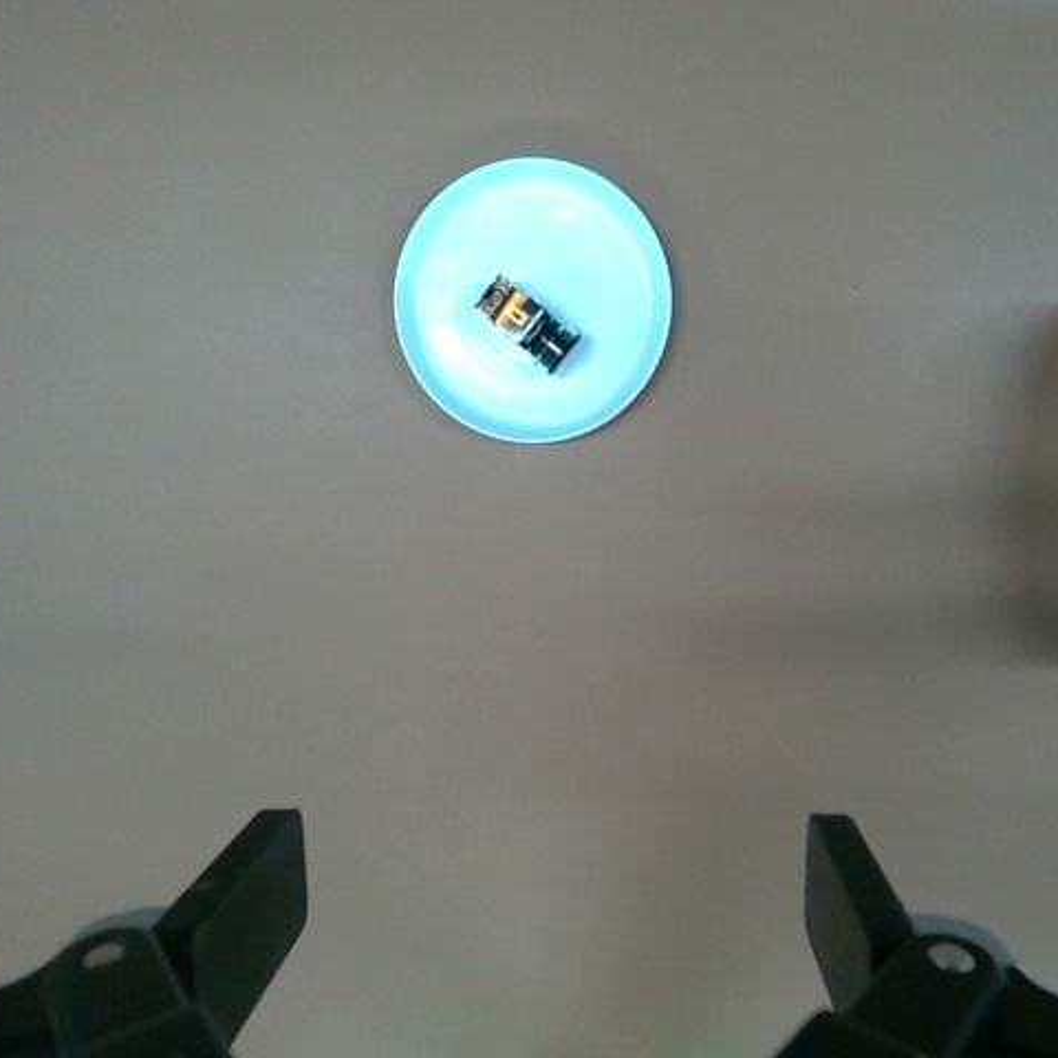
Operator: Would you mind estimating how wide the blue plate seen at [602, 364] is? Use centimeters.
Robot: 18.7 cm
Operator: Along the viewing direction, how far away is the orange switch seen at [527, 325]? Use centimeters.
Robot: 54.9 cm
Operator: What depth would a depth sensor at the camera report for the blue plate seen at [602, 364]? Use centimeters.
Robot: 58.4 cm
